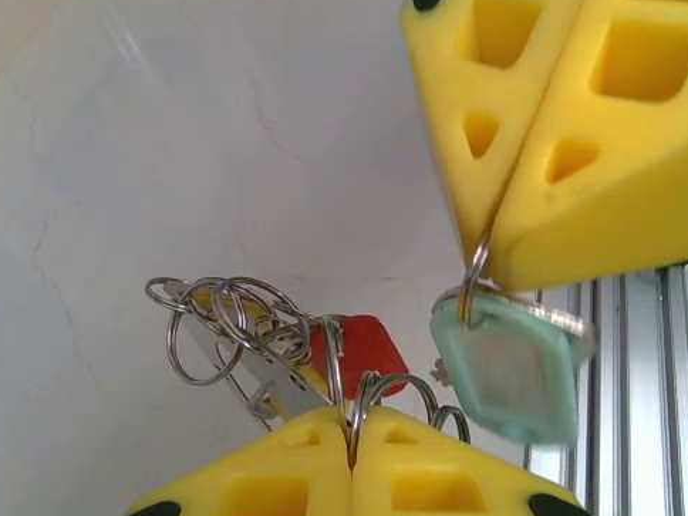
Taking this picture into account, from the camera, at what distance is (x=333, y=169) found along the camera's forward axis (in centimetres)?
54.2

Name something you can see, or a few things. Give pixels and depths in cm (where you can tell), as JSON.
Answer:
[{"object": "red-headed key", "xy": [373, 351]}, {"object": "keyring", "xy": [343, 367]}, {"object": "teal-headed key", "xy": [512, 370], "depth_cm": 8.4}, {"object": "silvery key blade", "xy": [263, 385]}]

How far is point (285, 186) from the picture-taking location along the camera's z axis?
21.28 inches

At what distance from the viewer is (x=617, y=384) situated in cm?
39.3

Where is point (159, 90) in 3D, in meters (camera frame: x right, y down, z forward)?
(-0.219, -0.200, 0.655)

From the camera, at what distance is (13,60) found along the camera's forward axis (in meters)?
0.744

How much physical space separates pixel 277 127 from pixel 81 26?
392 millimetres

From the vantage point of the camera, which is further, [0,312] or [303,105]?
[303,105]

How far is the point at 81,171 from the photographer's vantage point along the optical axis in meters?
0.602

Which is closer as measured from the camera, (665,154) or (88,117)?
(665,154)

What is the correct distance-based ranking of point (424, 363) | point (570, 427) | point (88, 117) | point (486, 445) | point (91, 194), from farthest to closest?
point (88, 117), point (91, 194), point (424, 363), point (486, 445), point (570, 427)

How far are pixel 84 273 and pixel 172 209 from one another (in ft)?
0.329

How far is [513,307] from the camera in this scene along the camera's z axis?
7.7cm

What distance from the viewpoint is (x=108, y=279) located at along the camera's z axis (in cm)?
51.7

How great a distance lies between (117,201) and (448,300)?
0.550 m

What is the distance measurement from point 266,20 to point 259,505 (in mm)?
710

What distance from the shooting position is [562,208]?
6.6cm

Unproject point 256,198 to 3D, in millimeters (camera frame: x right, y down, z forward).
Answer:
(-84, -58, 539)
